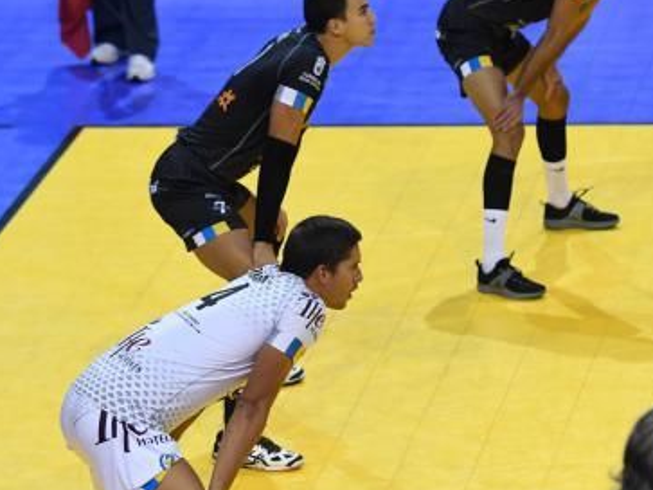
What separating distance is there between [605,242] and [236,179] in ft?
11.7

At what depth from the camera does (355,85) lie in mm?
24551

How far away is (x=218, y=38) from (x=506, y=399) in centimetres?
962

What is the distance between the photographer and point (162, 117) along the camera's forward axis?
2377cm

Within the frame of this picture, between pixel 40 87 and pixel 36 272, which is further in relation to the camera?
pixel 40 87

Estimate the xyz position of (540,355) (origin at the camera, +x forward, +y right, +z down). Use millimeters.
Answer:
(17783, 917, 474)

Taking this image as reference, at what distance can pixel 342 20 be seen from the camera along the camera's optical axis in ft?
52.5

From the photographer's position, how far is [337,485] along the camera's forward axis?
15.9 metres

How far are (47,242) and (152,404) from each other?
7.88 m

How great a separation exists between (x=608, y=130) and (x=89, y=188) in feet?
9.59

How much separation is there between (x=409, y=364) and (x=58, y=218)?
369 centimetres

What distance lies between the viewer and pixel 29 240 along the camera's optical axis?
20499 millimetres

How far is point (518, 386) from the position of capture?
56.7 feet

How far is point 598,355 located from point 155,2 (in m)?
10.5

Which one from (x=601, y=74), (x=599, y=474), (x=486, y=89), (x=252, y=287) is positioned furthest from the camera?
(x=601, y=74)

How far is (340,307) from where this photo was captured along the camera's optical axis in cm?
1302

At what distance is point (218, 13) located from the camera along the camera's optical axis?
89.5 ft

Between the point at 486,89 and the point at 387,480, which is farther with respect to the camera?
the point at 486,89

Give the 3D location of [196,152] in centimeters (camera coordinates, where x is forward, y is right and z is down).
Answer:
(1658, -52, -37)

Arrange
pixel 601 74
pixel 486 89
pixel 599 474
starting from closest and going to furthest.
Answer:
pixel 599 474 < pixel 486 89 < pixel 601 74

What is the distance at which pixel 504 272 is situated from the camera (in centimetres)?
1886

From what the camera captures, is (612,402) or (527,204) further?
(527,204)

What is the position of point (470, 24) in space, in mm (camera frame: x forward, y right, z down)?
(19214, 665, -1019)
